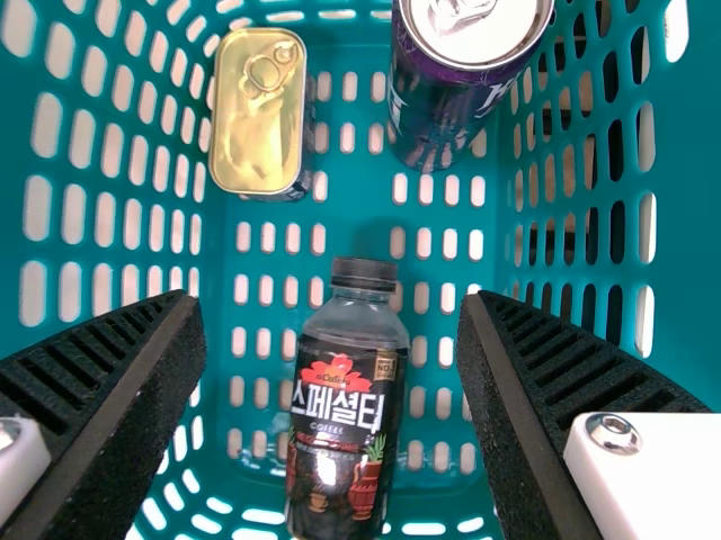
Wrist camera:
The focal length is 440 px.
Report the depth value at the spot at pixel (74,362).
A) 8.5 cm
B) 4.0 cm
A)

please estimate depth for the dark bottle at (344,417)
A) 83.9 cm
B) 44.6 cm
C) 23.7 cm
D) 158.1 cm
C)

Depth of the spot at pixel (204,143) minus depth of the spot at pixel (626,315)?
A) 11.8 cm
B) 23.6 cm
A)

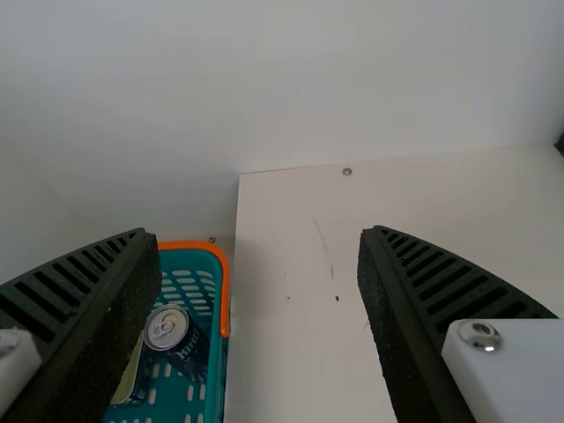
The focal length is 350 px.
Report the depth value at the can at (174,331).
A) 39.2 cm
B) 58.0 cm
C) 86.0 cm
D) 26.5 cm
A)

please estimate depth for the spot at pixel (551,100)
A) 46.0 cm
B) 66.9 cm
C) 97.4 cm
A)

